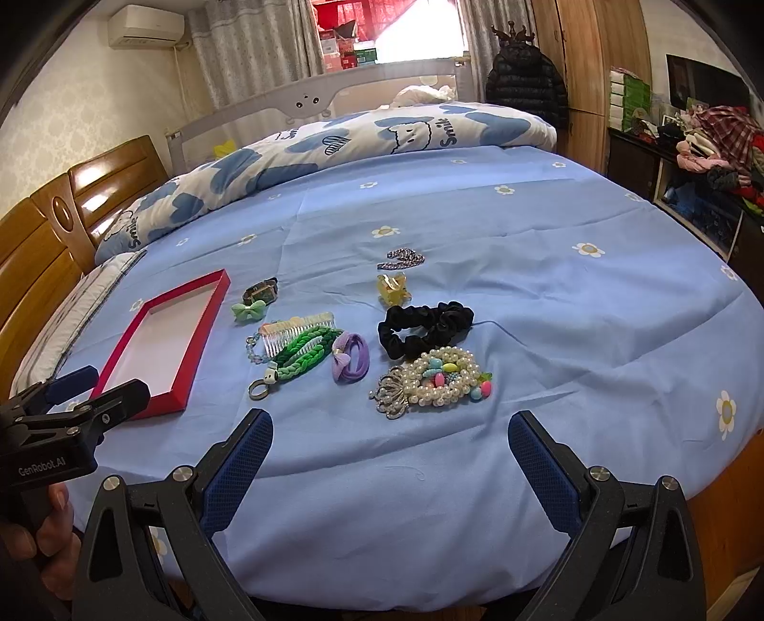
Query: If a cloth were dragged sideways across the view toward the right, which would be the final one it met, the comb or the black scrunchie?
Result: the black scrunchie
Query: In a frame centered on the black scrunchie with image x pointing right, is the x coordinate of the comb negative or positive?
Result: negative
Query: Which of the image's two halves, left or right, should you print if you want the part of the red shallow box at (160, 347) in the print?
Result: left
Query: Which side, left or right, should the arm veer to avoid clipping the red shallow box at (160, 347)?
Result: right
